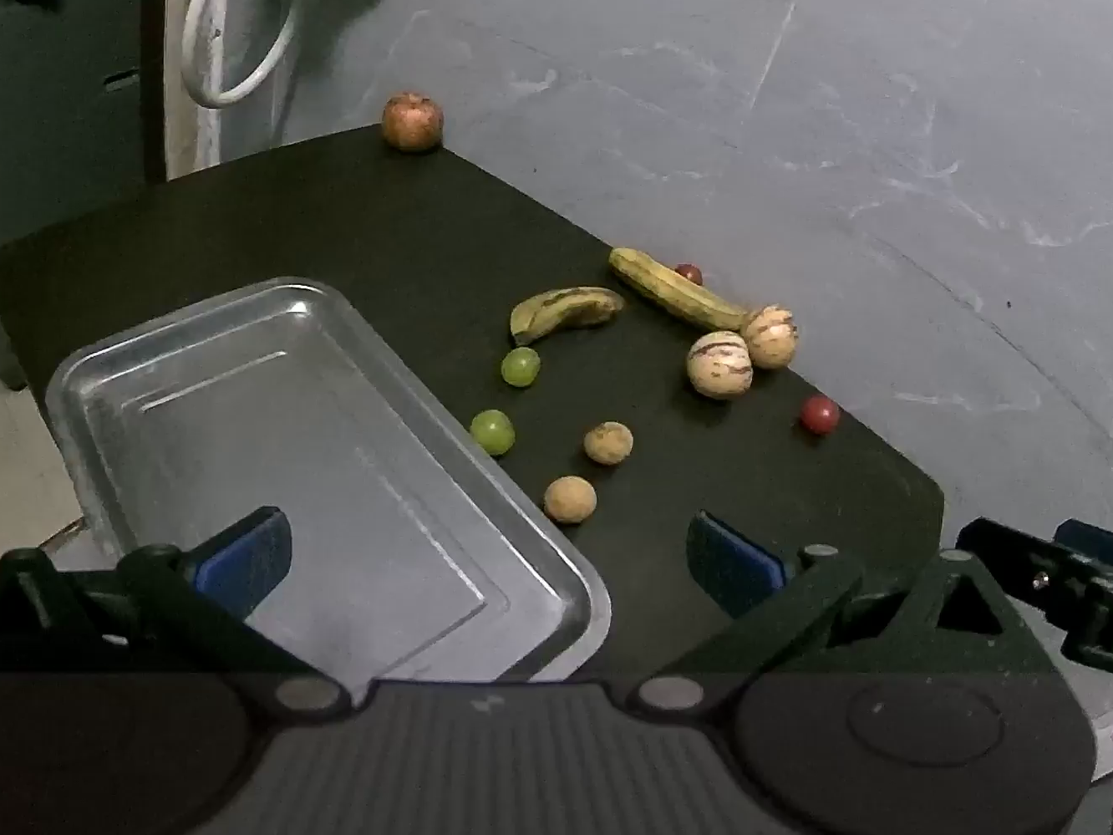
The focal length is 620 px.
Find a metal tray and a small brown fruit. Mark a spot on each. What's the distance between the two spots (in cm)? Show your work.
Metal tray: pixel (266, 392), depth ≈ 35.9 cm
Small brown fruit: pixel (568, 498), depth ≈ 33.3 cm
Offset in the image plane ≈ 18.7 cm
Depth offset = 35.9 - 33.3 = 2.6 cm
Total distance = √(offset in the image plane² + depth offset²) = √(18.7² + 2.6²) = 18.9 cm
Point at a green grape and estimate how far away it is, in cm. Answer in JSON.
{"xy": [522, 362], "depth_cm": 40.6}
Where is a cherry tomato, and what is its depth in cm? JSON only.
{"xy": [819, 415], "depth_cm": 44.1}
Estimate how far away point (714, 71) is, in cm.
44.7
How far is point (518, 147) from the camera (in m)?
0.60
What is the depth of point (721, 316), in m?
0.50
